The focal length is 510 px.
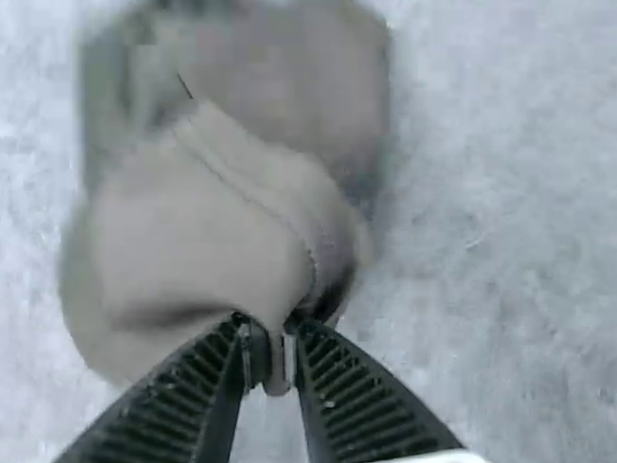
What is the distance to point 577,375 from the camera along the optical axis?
26.3 cm

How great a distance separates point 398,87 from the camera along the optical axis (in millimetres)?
269

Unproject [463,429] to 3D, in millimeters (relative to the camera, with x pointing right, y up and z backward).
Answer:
(77, -99, -258)

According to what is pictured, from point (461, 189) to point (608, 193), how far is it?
0.250 feet

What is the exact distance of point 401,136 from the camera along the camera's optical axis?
0.267 meters

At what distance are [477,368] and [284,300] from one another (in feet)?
0.528

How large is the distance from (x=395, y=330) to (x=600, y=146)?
144 millimetres

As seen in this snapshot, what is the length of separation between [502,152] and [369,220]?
0.078 m

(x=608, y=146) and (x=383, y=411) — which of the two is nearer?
(x=383, y=411)

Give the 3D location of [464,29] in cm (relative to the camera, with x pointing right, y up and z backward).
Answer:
(8.1, 10.5, -27.2)

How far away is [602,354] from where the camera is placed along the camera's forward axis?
265 mm

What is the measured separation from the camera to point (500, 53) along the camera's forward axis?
0.893ft

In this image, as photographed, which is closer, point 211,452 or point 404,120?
point 211,452

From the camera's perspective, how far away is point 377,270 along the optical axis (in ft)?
0.862

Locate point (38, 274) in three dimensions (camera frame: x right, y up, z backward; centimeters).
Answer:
(-13.5, -2.2, -25.3)

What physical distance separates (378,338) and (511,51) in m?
0.165

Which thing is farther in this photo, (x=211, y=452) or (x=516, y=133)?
(x=516, y=133)

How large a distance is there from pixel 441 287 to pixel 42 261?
0.202 metres

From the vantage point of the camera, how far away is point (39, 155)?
0.265m

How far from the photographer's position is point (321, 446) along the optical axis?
9.3 cm

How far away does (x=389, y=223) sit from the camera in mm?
265
